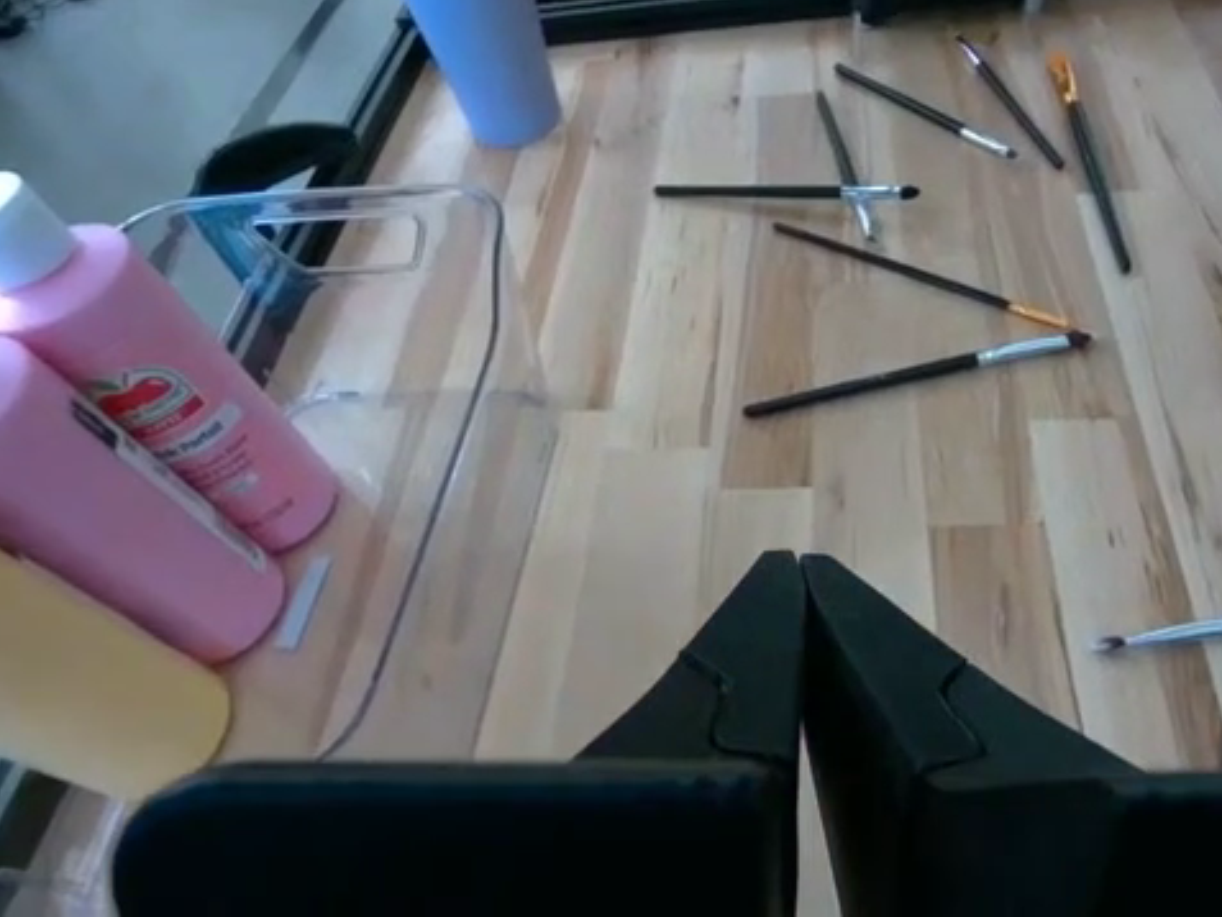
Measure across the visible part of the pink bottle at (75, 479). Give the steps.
Real size ≈ 4.4 cm
Edge pixels: (26, 554), (112, 424)
Size in pixels = √((112 − 26)² + (554 − 424)²) = 156 px
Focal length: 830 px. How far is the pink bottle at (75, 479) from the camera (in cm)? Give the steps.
Depth = focal length × real size / size in pixels = 830 × 4.4 / 156 = 23.4 cm
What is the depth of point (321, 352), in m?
0.424
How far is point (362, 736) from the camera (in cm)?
29.8
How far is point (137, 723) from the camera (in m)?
0.269
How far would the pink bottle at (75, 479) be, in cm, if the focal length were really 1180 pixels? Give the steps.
Depth = focal length × real size / size in pixels = 1180 × 4.4 / 156 = 33.3 cm
